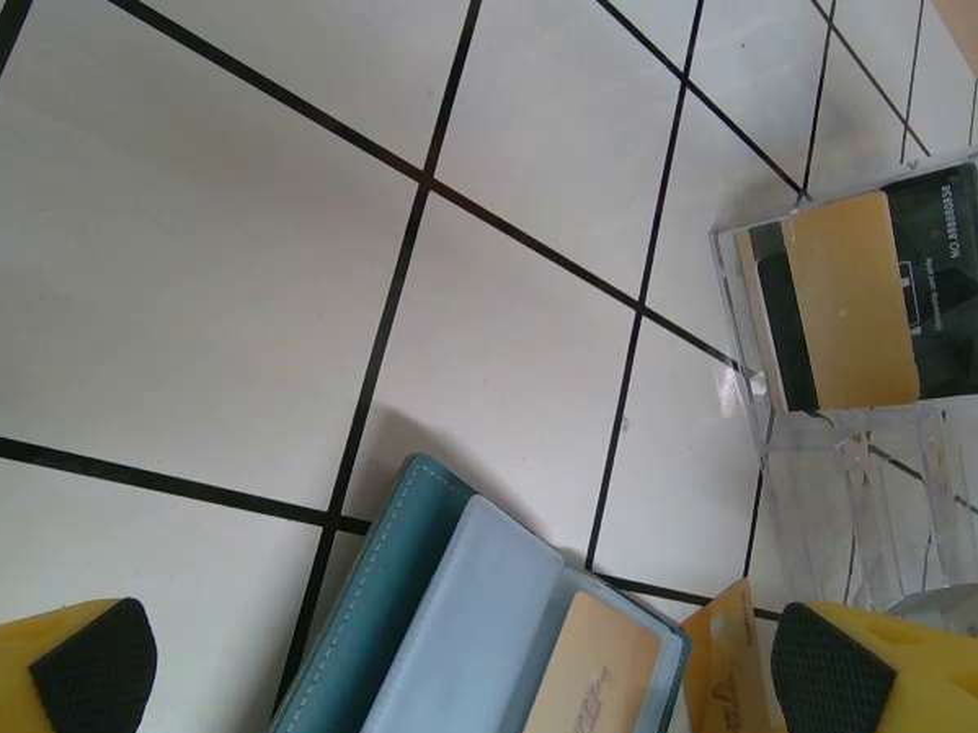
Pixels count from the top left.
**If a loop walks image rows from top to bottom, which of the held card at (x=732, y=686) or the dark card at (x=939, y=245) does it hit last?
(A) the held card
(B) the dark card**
(A)

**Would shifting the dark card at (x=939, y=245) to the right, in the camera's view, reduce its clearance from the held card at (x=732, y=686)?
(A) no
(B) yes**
(A)

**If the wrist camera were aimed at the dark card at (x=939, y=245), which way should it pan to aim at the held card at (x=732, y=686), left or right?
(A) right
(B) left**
(B)

